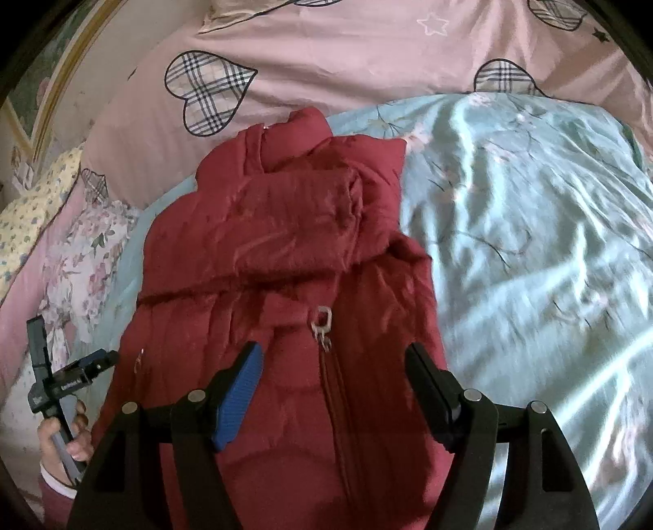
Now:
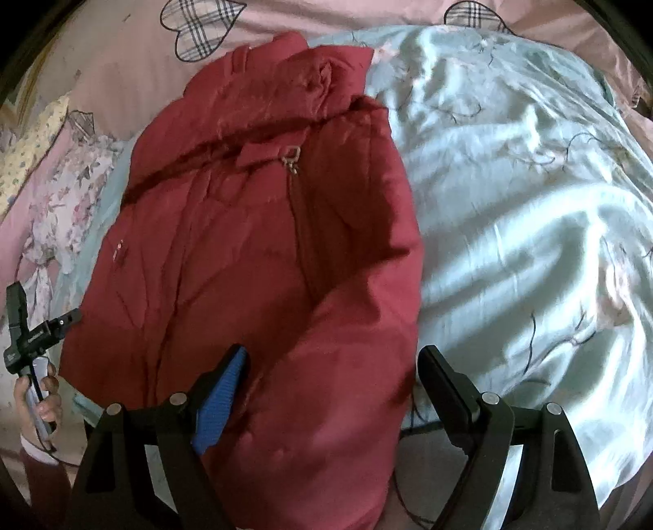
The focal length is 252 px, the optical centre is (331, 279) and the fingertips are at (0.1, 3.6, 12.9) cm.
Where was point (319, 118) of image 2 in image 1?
[351, 265]
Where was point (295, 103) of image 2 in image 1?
[323, 250]
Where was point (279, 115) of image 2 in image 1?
[305, 264]
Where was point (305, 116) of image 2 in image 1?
[335, 269]
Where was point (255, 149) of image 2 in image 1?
[280, 306]
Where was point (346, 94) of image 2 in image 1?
[382, 231]
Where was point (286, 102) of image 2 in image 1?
[313, 243]
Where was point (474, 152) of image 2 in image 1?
[521, 319]
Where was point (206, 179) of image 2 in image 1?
[227, 319]
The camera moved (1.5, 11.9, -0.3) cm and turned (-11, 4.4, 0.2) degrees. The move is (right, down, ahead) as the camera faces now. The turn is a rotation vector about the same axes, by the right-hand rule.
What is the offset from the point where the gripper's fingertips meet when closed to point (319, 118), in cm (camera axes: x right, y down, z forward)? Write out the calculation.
In image 1: (351, 265)
Lens distortion: too large to triangulate
Depth by eye ≈ 23.4 cm
Right of the camera ≈ -1.3 cm
Down from the camera ≈ -17.5 cm
From the fingertips = (right, down, depth) - fingertips = (-1.3, -17.5, 23.4) - (0.1, 3.6, 12.9) = (-1.4, -21.1, 10.5) cm
If I closed now, would that point be between the fingertips? no
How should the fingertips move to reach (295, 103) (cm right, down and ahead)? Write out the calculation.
In image 1: (323, 250)
Lens distortion: too large to triangulate
Depth by eye ≈ 22.4 cm
Right of the camera ≈ -3.9 cm
Down from the camera ≈ -19.2 cm
From the fingertips = (right, down, depth) - fingertips = (-3.9, -19.2, 22.4) - (0.1, 3.6, 12.9) = (-4.0, -22.8, 9.5) cm
If I closed now, would that point be between the fingertips? no
